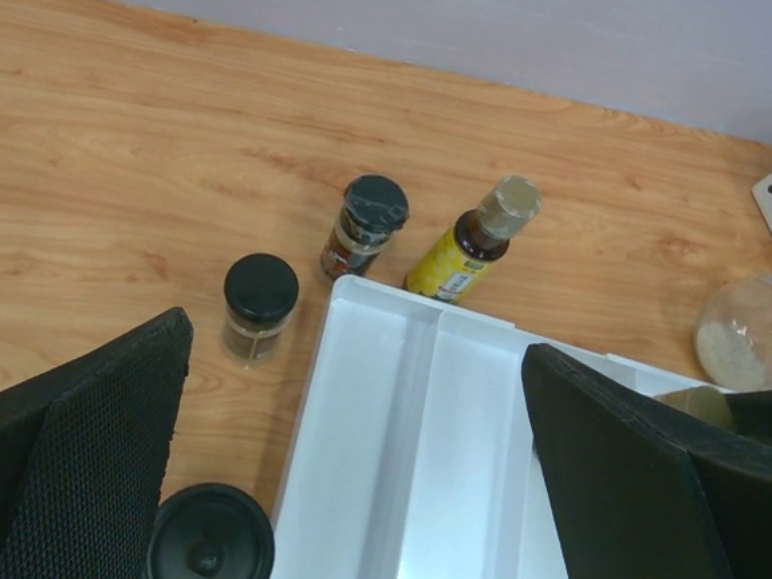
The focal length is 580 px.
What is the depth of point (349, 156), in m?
0.492
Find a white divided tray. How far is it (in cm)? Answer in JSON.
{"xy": [410, 507], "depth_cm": 38.7}
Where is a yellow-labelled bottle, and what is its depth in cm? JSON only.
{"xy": [469, 248], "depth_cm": 35.8}
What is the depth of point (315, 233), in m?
0.456
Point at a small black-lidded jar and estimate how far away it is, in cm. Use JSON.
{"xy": [375, 204], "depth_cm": 35.3}
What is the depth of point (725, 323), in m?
0.459
